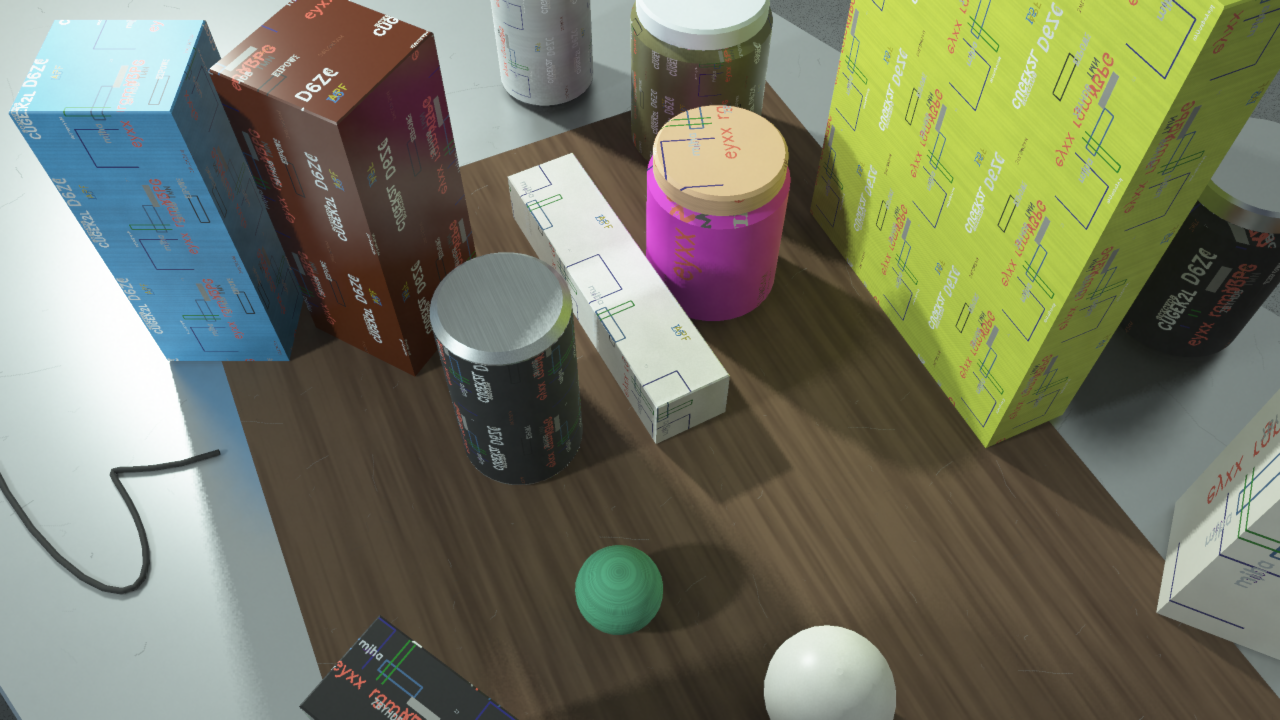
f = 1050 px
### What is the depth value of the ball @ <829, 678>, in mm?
approximately 449 millimeters

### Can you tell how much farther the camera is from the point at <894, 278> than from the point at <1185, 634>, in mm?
approximately 88 millimeters

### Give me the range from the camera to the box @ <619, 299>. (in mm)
approximately 593 millimeters

